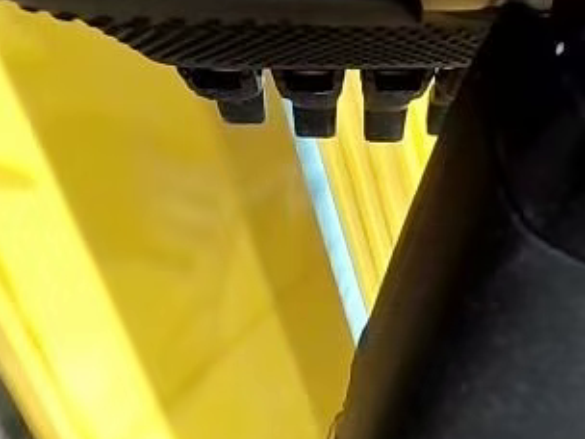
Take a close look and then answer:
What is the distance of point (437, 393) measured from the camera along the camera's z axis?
0.201 feet

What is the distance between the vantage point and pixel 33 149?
54.2 cm

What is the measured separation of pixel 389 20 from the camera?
64mm

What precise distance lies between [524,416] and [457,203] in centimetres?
2.3

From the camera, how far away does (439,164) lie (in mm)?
61

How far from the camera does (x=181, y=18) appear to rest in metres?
0.075

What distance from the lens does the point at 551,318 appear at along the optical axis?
54 mm

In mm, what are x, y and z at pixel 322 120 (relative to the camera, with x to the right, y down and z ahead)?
(9, -29, 166)

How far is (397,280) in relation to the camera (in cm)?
6.5

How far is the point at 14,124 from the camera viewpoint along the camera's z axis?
20.87 inches

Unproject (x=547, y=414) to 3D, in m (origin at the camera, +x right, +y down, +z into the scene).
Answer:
(0.026, 0.020, 0.059)

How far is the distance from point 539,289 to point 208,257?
65.9 centimetres

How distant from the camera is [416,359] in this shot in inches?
2.44

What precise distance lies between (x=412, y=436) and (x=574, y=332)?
0.021m

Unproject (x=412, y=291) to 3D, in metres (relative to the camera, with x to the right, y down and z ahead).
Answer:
(0.013, 0.008, 0.062)
